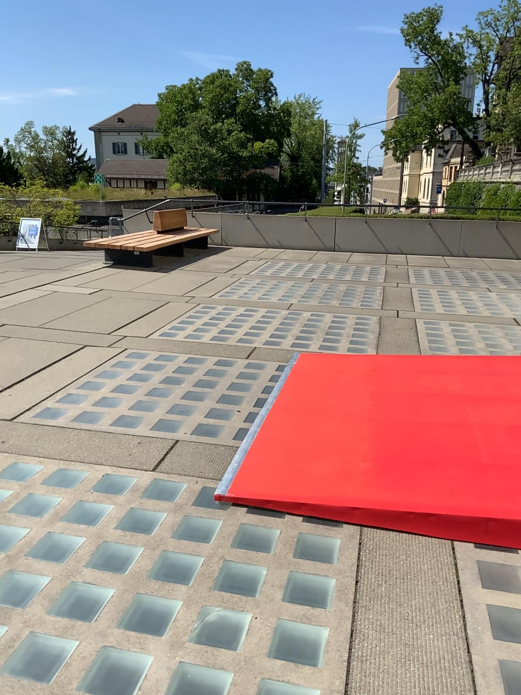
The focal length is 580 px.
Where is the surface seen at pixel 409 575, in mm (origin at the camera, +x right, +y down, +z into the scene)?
(601, 942, 2305)

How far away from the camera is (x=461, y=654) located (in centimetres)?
192

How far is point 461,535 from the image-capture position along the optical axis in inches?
99.0

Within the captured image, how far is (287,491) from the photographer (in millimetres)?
2812

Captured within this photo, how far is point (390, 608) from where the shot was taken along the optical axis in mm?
2125

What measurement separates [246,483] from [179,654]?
1.09 metres

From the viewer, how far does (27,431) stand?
3.56m

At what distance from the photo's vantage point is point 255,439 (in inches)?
135

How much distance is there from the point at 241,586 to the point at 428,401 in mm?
2062

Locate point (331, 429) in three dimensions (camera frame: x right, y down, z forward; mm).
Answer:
(438, 544, 3523)

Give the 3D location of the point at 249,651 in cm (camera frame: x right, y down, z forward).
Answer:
(-3, 104, 193)

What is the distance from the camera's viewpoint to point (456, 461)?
3014 millimetres

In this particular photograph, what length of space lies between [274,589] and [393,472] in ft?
3.24

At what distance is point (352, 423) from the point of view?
11.8 feet

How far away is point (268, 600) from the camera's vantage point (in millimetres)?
2166
